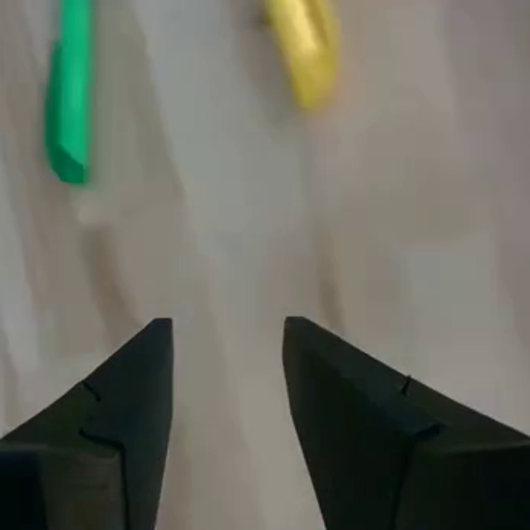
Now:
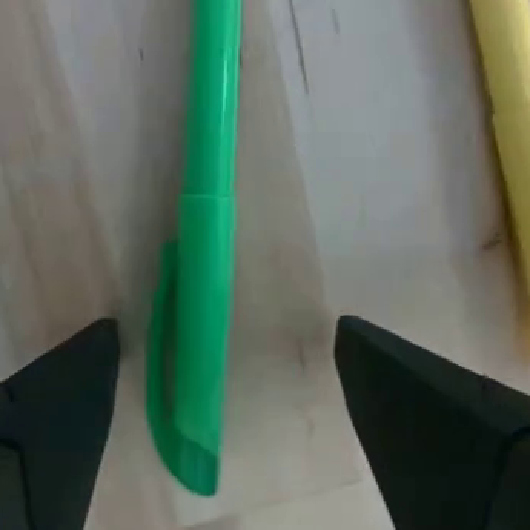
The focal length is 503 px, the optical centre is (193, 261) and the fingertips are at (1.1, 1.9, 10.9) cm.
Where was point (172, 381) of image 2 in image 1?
[58, 116]
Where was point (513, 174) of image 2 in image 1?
out of view
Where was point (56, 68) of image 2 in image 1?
out of view
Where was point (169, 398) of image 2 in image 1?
[56, 127]
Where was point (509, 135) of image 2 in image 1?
out of view
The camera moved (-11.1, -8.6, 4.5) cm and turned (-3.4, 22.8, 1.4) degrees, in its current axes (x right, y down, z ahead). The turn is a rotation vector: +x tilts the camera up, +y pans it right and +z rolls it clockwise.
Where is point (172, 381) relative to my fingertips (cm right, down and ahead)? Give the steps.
In image 1: (58, 116)
Lens distortion: small
Corrected for the turn = (58, 116) rotated by (3.4, -22.8, -1.4) degrees = (-209, 52)
Shift in x = -209 - 172 = -381 px
Pixels from centre = -209 - 193 = -402 px
Depth = (focal length * move right - pixels from centre * move ahead) / shift = (503 * (-11.1) - (-402) * 4.5) / (-381) = (-5583.3 - (-1809)) / (-381) = -3774.3 / (-381) = 9.9 cm
Right of the camera = (x - centre x) * depth / focal length = (172 - 193) * 9.9 / 503 = -0.4 cm
Down from the camera = (y - centre y) * depth / focal length = (381 - 261) * 9.9 / 503 = 2.4 cm
From the fingertips = (right, down, depth) - fingertips = (-0.4, 2.4, 9.9) - (1.1, 1.9, 10.9) = (-1.5, 0.5, -1.0) cm
Is that point where the fingertips would close? yes
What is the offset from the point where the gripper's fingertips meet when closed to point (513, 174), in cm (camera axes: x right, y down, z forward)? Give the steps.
In image 1: out of view, so can't triangulate
Depth: about 10.3 cm
Right of the camera = (x - centre x) * depth / focal length = (513 - 193) * 10.3 / 503 = 6.6 cm
Down from the camera = (y - centre y) * depth / focal length = (174 - 261) * 10.3 / 503 = -1.8 cm
From the fingertips = (right, down, depth) - fingertips = (6.6, -1.8, 10.3) - (1.1, 1.9, 10.9) = (5.5, -3.7, -0.6) cm
Is that point where the fingertips would close? no
